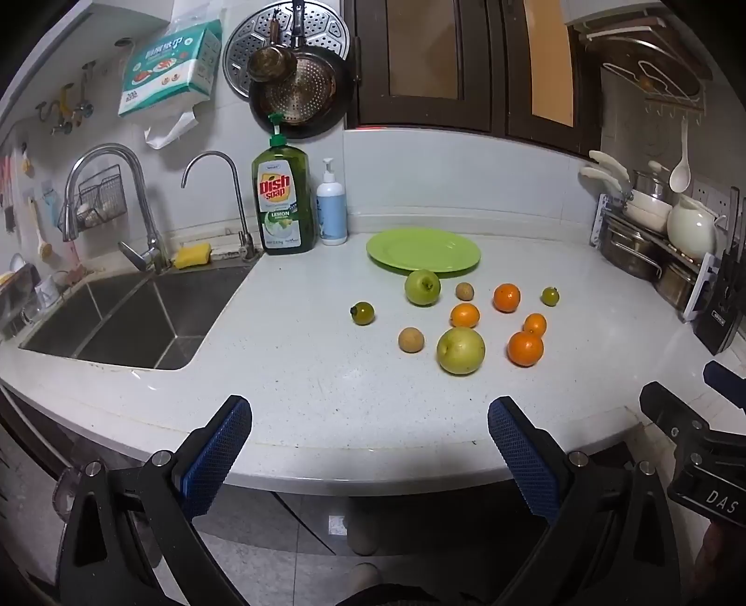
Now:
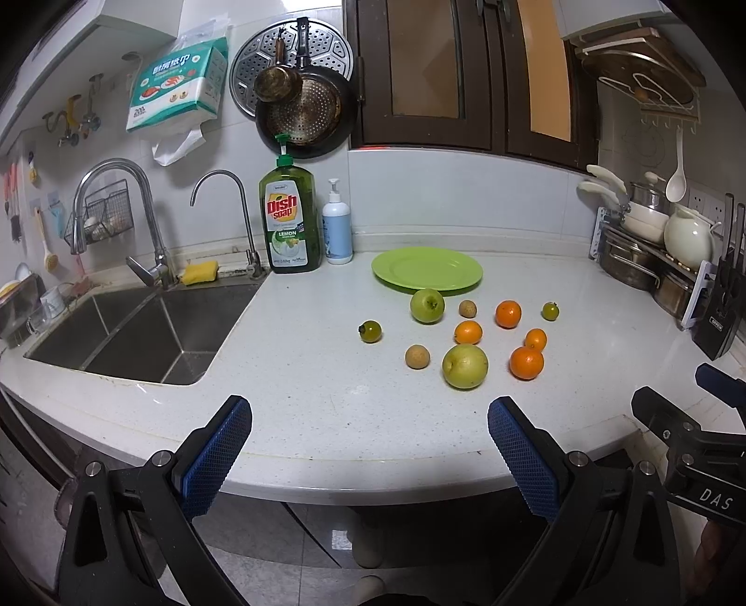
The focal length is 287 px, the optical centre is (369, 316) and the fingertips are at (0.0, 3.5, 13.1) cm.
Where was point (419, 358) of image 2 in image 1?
[413, 341]
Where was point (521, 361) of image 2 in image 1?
[519, 347]
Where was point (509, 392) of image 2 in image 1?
[507, 380]
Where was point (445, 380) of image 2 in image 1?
[439, 364]
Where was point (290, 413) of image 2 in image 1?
[276, 397]
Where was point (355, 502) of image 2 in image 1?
[350, 493]
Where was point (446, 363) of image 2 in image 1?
[441, 347]
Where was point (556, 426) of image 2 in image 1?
[556, 416]
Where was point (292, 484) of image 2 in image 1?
[277, 472]
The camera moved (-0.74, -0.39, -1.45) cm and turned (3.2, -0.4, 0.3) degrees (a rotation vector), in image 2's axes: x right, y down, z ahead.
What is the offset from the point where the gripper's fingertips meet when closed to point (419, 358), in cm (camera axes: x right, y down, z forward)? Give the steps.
Match in image 1: (413, 341)
Lens distortion: small
Without the rotation = (413, 341) rotated by (-3.2, 0.4, -0.3) degrees = (416, 357)
Disparity in x = 416 - 419 = -3 px, too small to triangulate
Depth by eye ≈ 32.5 cm
Right of the camera = (x - centre x) * depth / focal length = (419 - 369) * 32.5 / 287 = 5.7 cm
Down from the camera = (y - centre y) * depth / focal length = (358 - 316) * 32.5 / 287 = 4.8 cm
From the fingertips = (right, down, depth) - fingertips = (5.7, 4.8, 32.5) - (0.0, 3.5, 13.1) = (5.7, 1.3, 19.4) cm
Is that point where the fingertips would close? no
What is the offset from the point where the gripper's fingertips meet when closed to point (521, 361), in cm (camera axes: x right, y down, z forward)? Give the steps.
Match in image 1: (519, 347)
Lens distortion: too large to triangulate
Depth by eye ≈ 29.4 cm
Right of the camera ≈ 17.4 cm
Down from the camera ≈ 5.2 cm
From the fingertips = (right, down, depth) - fingertips = (17.4, 5.2, 29.4) - (0.0, 3.5, 13.1) = (17.4, 1.7, 16.3) cm
Is that point where the fingertips would close? no
